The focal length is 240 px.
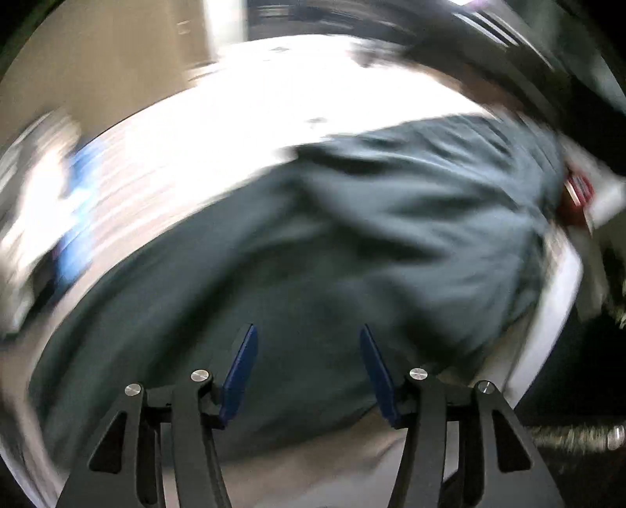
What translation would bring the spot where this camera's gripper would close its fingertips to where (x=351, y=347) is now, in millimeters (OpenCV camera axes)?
(29, 25, 29)

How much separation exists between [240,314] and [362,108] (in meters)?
0.346

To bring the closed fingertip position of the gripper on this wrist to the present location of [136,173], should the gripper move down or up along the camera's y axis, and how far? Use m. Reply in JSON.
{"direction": "up", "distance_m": 0.155}

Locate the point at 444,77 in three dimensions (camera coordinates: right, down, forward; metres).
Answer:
(0.376, -0.521, 0.448)

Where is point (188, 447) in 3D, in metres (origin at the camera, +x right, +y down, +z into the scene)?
(-0.030, 0.045, 0.039)

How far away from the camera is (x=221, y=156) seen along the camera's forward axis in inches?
10.34

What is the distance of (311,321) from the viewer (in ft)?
0.552

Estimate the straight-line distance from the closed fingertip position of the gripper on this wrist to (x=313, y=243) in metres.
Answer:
0.076

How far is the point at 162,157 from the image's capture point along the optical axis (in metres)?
0.258

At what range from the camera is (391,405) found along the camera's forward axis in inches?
2.50

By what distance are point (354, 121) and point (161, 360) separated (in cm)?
36.3

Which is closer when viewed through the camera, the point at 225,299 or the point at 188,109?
the point at 225,299

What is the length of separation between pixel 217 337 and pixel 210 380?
0.333 feet

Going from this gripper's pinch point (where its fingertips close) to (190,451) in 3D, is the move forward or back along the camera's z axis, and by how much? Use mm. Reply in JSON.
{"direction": "back", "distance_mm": 92}

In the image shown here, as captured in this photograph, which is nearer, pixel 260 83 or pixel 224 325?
pixel 224 325

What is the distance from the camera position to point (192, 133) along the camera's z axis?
27.8 cm

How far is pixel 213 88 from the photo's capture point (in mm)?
331

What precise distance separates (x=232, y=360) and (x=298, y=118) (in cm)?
32.4

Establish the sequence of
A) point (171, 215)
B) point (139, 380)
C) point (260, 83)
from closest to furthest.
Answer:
point (139, 380) < point (171, 215) < point (260, 83)

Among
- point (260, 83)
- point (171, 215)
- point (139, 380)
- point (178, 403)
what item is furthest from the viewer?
point (260, 83)

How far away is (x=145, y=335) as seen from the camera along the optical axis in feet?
0.498

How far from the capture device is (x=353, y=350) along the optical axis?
0.520 ft

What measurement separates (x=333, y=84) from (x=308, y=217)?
32.8cm

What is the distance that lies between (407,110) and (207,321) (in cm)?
42.4

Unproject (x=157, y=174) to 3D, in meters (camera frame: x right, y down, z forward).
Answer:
(-0.195, -0.111, 0.248)

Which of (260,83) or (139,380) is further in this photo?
(260,83)

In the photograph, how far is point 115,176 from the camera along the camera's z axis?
0.243 meters
